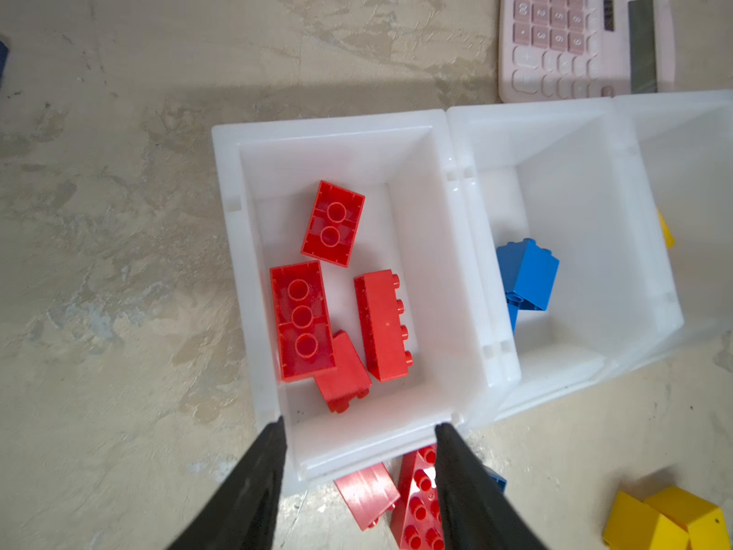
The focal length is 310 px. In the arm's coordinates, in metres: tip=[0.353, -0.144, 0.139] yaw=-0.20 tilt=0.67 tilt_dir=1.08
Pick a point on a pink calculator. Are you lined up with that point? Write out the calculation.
Pink calculator: at (556, 72)
Going straight down, the gripper lands at: (322, 381)
Error right in the image ≈ 0.201 m
Error up in the image ≈ 0.237 m
Image right, in the arm's axes = (cos(yaw), sin(yaw)) = (cos(-0.20), sin(-0.20)) = (0.980, -0.199)
Image up, in the arm's axes = (-sin(yaw), cos(yaw)) = (0.199, 0.980)
Move = error right * image right + error up * image up = 0.201 * (0.980, -0.199) + 0.237 * (0.199, 0.980) = (0.244, 0.192) m
New position = tip + move = (0.353, -0.144) + (0.244, 0.192) = (0.597, 0.048) m
Length of the move = sqrt(0.244^2 + 0.192^2) = 0.310 m
Lined up (within 0.02 m)? 0.310 >= 0.02, so no
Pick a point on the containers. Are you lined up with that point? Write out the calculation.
Containers: at (453, 138)
Going straight down, the gripper lands at: (322, 381)
Error right in the image ≈ 0.062 m
Error up in the image ≈ 0.127 m
Image right, in the arm's axes = (cos(yaw), sin(yaw)) = (cos(-0.20), sin(-0.20)) = (0.980, -0.199)
Image up, in the arm's axes = (-sin(yaw), cos(yaw)) = (0.199, 0.980)
Move = error right * image right + error up * image up = 0.062 * (0.980, -0.199) + 0.127 * (0.199, 0.980) = (0.086, 0.112) m
New position = tip + move = (0.353, -0.144) + (0.086, 0.112) = (0.439, -0.032) m
Length of the move = sqrt(0.086^2 + 0.112^2) = 0.141 m
Lined up (within 0.02 m)? 0.141 >= 0.02, so no
